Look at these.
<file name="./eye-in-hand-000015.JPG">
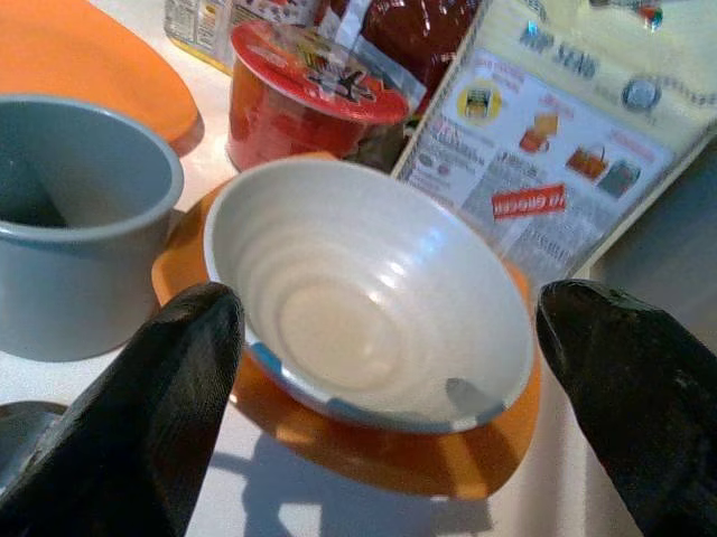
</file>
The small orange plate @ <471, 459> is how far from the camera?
16.6 centimeters

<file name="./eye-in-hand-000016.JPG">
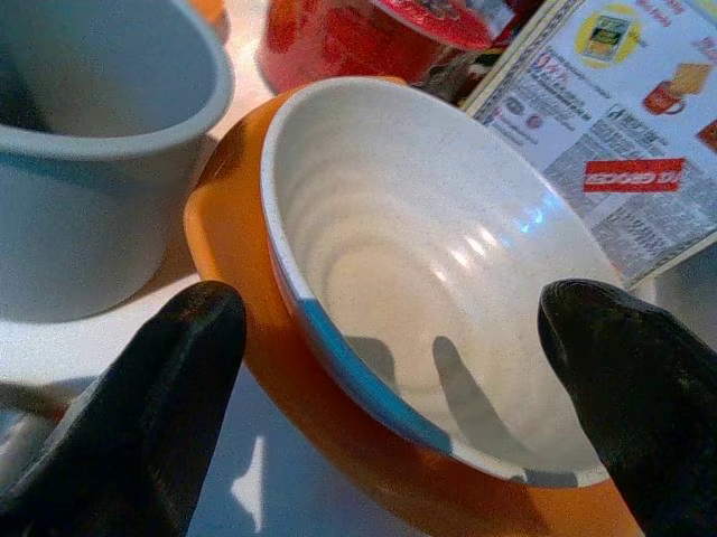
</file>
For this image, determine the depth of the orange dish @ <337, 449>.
10.2 centimeters

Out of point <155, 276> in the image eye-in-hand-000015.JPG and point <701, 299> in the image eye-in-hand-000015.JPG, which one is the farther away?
point <701, 299> in the image eye-in-hand-000015.JPG

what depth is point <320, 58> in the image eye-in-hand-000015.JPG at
32.4 centimeters

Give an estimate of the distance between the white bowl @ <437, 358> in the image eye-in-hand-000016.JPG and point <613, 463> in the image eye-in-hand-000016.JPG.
9.3 centimeters

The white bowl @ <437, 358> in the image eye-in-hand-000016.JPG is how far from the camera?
17.1 centimeters

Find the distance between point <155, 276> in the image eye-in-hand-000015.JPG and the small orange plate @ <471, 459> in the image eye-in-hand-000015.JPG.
13.7 centimeters

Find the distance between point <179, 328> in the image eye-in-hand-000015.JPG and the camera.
7.4 centimeters

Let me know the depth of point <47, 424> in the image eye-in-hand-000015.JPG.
16.5 centimeters

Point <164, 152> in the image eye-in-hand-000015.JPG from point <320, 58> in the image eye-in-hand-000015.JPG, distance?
17.9 centimeters

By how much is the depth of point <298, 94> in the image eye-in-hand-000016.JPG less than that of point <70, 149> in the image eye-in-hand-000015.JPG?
4.5 centimeters

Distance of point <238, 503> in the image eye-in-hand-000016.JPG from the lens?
13.2 centimeters

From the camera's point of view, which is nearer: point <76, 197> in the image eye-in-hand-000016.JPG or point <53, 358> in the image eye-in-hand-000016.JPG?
point <76, 197> in the image eye-in-hand-000016.JPG

